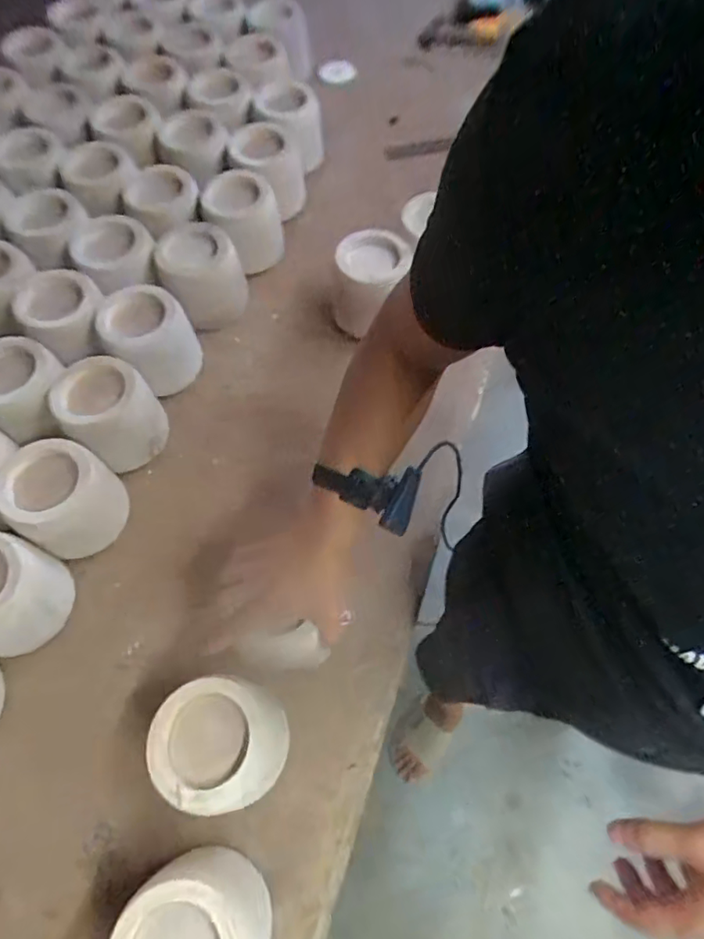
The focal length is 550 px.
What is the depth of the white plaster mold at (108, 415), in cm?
78.6
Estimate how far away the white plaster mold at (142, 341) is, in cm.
85.6
